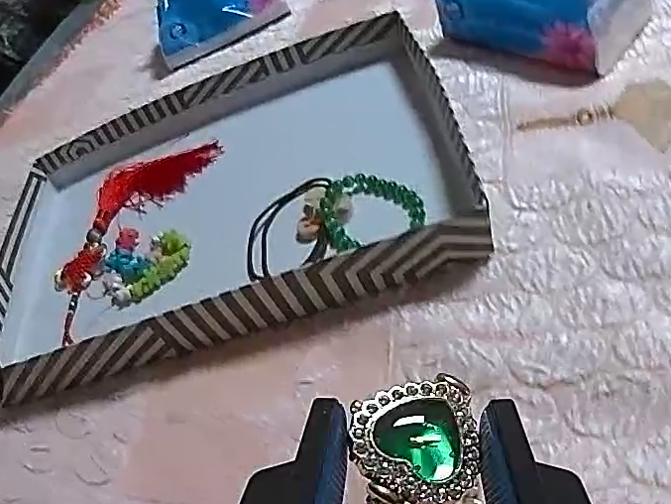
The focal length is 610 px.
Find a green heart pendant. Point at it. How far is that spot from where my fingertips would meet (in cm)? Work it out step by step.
Where the fingertips would meet: at (406, 431), depth ≈ 12.9 cm
Green heart pendant: at (420, 434), depth ≈ 12.6 cm
Ahead = object depth − fingertip depth = 12.6 − 12.9 = -0.3 cm
Right of the fingertips ≈ 0.3 cm
Down from the fingertips ≈ 0.0 cm
Straight-line distance = √(ahead² + right² + down²) = √((-0.3)² + 0.3² + 0.0²) = 0.4 cm
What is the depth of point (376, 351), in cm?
29.3
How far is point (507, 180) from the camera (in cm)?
34.6
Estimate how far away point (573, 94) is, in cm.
37.6
